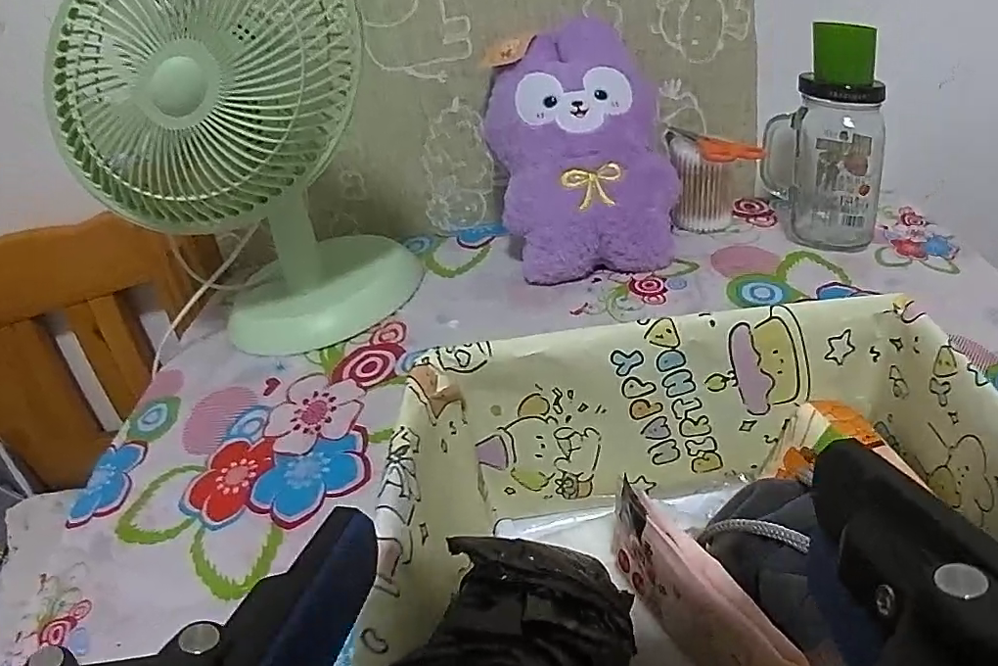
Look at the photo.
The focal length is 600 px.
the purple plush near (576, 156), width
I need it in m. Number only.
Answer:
0.131
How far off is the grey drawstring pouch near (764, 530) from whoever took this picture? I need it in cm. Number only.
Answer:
16.2
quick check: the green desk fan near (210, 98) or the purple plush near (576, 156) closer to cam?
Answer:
green desk fan
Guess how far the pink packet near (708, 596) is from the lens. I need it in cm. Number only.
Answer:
15.4
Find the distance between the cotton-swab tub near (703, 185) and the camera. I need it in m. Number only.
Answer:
0.491
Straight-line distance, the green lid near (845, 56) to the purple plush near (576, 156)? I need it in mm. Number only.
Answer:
223
